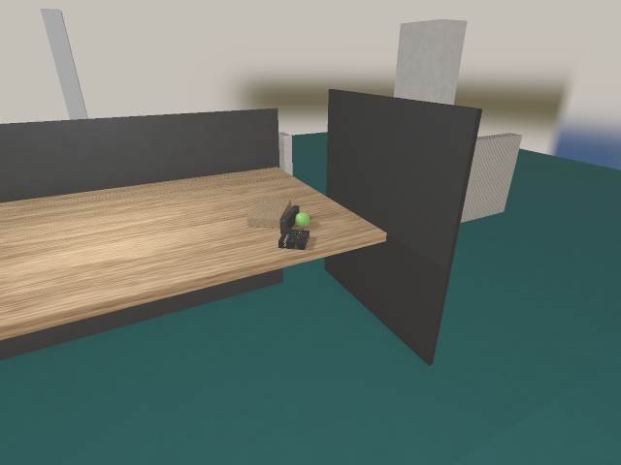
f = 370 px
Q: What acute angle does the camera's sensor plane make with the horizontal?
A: about 65 degrees
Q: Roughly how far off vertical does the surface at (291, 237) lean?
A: about 88 degrees
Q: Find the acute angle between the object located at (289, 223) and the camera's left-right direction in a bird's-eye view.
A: about 74 degrees
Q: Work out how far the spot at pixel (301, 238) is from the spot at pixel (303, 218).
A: about 12cm
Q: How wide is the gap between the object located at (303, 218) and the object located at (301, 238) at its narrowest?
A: about 5cm
